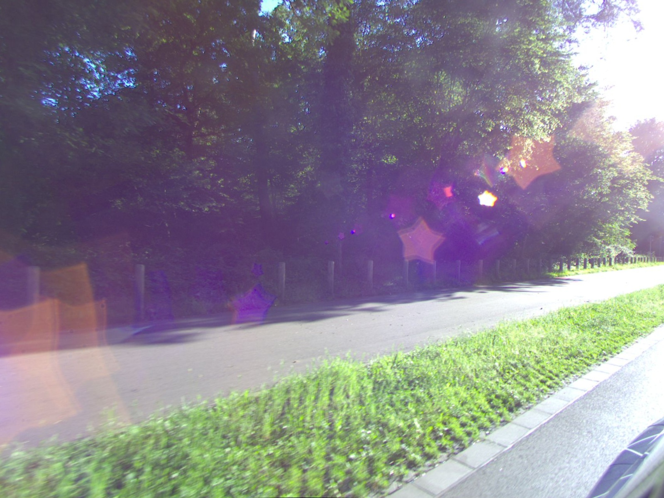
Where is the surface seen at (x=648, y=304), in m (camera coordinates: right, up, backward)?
(7.92, -1.35, -10.88)

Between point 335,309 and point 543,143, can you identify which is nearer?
point 335,309

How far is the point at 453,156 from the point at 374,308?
843 centimetres

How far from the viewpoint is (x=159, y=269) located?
9.00 metres

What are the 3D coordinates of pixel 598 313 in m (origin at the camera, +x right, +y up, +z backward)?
(5.68, -1.33, -9.22)

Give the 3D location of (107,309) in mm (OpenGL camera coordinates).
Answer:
(-3916, -1013, -6964)

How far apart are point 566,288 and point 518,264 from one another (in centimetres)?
634

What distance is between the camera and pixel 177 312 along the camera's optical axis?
296 inches

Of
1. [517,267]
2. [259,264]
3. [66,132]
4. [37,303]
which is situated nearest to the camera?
[37,303]

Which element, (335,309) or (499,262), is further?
(499,262)

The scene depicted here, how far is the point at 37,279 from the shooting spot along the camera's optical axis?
7.32 meters

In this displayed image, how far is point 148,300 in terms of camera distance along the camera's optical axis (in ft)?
25.7

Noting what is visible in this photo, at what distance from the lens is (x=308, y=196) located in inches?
632

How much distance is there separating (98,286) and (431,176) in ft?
34.5

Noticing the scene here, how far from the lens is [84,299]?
7506 millimetres

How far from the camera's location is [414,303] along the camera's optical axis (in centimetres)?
999

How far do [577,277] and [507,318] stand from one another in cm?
1443

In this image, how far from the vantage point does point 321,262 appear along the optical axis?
12.3 m

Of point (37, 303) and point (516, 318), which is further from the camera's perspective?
point (516, 318)

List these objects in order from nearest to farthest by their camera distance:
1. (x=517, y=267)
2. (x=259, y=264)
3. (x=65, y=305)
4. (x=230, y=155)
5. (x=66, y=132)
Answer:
(x=65, y=305) < (x=66, y=132) < (x=259, y=264) < (x=230, y=155) < (x=517, y=267)

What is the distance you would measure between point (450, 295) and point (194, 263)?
274 inches

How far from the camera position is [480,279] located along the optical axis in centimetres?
1618

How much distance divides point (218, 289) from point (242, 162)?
9028 mm
